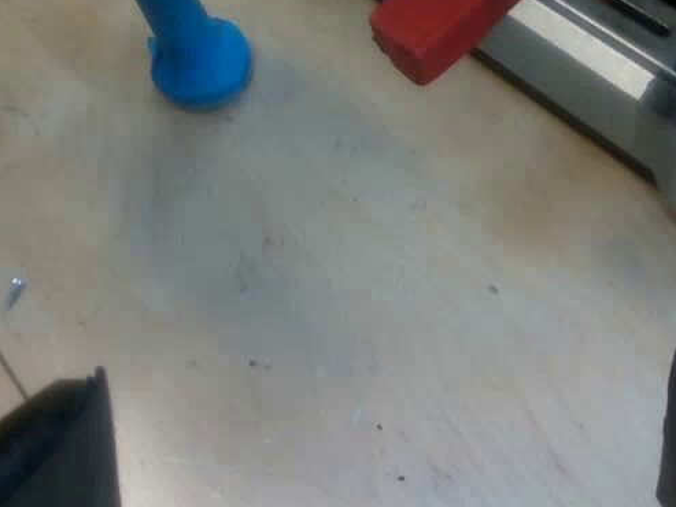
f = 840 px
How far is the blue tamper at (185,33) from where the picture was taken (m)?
I'd estimate 0.395 m.
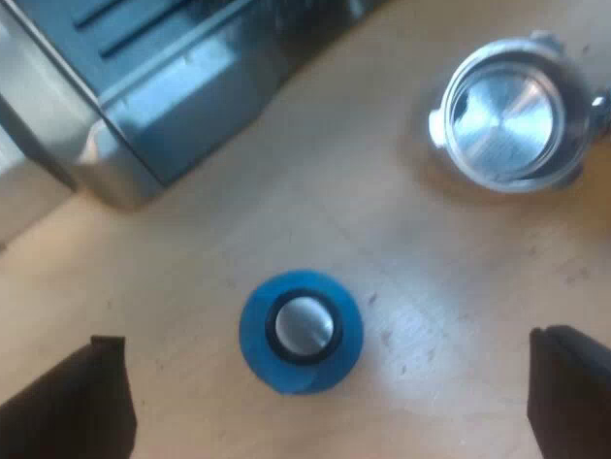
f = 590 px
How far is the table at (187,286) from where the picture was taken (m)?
I'd estimate 0.248 m.
